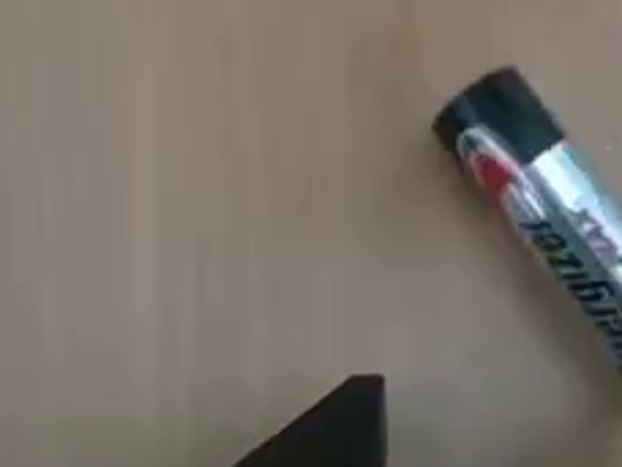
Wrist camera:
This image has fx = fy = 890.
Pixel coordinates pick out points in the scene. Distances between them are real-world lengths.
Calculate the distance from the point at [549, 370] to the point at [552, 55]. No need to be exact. 4 cm
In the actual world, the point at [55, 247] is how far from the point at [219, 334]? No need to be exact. 2 cm
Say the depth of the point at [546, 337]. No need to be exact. 11 cm
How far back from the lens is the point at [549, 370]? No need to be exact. 11 cm
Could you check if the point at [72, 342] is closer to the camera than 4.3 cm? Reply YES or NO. NO
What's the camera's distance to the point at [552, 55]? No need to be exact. 12 cm
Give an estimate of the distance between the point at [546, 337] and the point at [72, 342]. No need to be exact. 6 cm
